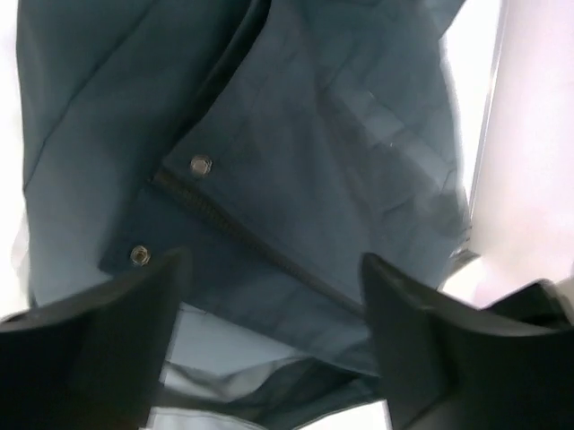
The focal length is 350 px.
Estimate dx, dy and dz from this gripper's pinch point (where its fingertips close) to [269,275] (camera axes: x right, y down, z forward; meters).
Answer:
(-0.004, 0.018, 0.061)

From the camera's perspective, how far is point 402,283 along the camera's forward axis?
0.10 metres

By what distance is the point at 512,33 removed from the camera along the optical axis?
2.217ft

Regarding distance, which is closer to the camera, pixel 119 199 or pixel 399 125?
pixel 119 199

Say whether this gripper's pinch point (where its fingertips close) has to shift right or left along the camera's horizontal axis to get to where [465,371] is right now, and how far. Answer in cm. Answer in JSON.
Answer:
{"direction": "right", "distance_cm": 3.8}

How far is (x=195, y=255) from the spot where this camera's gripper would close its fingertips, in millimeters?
60

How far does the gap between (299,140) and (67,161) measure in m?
0.13

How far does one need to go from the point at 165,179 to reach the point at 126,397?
106 mm

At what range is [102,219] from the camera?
18.5 cm

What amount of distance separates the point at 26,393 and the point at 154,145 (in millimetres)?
141

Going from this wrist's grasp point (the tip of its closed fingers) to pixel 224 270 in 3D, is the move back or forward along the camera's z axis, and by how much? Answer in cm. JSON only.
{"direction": "forward", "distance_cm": 5.0}

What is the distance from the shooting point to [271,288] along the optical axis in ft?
0.70

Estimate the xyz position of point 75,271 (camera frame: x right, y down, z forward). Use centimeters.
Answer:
(-11.9, 3.0, 19.7)

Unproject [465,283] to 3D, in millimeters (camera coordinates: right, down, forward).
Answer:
(421, 155, 829)

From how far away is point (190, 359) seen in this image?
0.23m

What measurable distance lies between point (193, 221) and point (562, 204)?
0.77m

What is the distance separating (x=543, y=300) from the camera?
0.833ft

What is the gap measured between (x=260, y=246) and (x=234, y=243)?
1.5cm

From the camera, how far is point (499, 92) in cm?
72.0

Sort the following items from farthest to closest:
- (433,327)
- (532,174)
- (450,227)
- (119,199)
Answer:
(532,174) → (450,227) → (119,199) → (433,327)

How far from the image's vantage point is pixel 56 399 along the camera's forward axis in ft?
0.23

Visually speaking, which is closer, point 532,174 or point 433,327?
point 433,327

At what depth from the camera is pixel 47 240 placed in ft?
0.67

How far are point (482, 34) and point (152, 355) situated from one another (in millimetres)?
707

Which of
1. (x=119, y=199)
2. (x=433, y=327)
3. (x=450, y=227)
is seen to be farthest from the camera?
(x=450, y=227)

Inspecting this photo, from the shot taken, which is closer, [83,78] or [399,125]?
[83,78]

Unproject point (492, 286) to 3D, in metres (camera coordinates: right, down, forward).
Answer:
(0.495, 0.164, 0.839)
